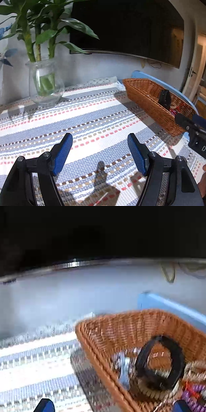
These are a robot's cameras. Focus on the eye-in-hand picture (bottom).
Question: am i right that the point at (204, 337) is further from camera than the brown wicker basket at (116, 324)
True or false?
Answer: false

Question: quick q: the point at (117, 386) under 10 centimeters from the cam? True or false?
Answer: false

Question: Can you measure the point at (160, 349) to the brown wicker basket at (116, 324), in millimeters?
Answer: 98

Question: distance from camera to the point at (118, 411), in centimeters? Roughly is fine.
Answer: 25

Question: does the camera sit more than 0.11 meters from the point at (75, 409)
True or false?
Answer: true

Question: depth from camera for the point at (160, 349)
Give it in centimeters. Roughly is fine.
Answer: 37

